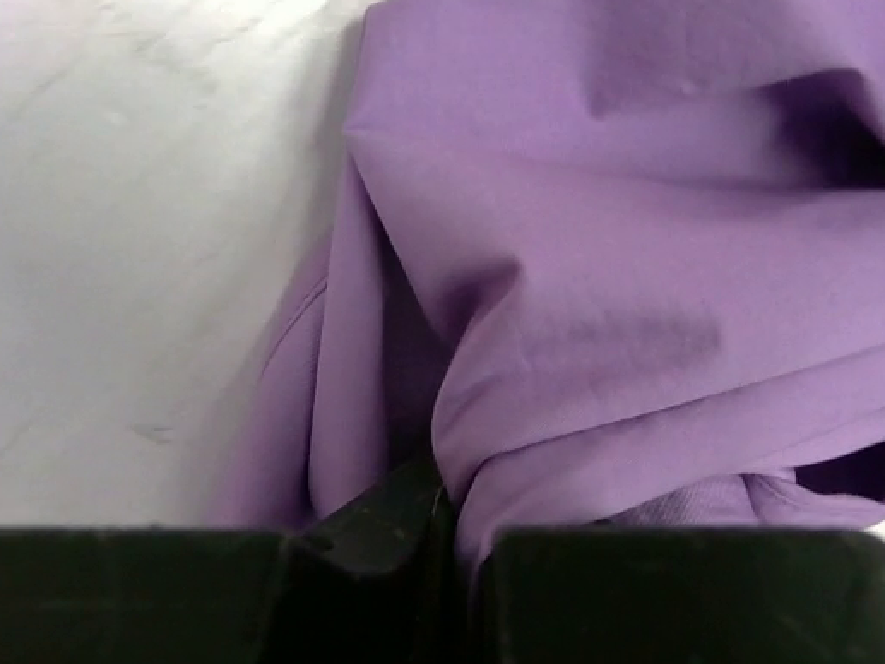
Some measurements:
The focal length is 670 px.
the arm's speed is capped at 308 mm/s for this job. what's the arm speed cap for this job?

the arm speed is capped at 308 mm/s.

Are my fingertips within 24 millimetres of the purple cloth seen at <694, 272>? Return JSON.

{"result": false}

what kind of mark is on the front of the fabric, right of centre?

a dark, smudgy stain

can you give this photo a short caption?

gripper holding bunched purple fabric

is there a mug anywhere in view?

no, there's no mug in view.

